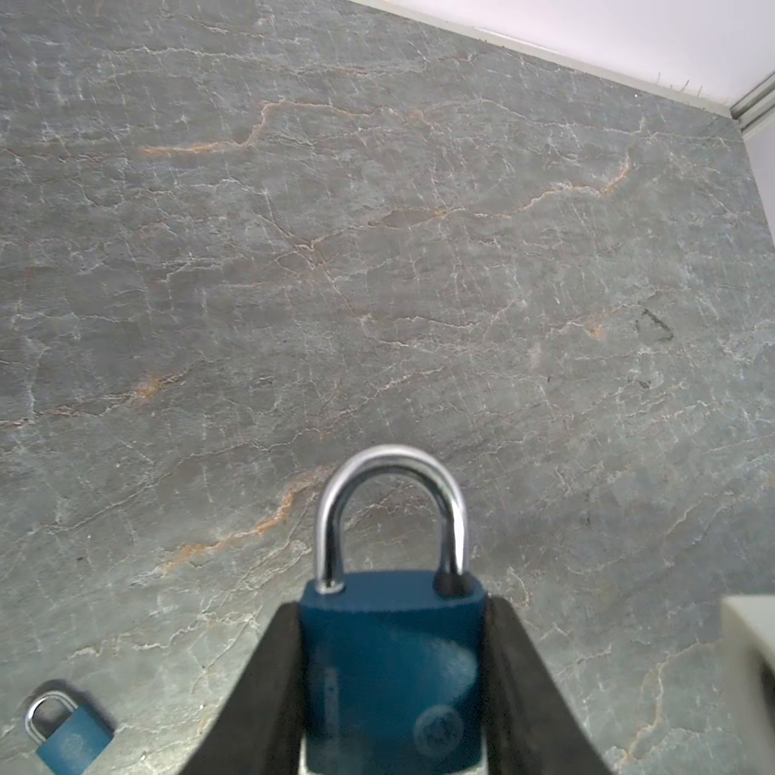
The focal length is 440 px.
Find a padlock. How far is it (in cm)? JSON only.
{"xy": [390, 625], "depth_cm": 8.3}
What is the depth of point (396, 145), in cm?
39.3
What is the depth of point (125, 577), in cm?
25.4
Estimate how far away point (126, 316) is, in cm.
28.8
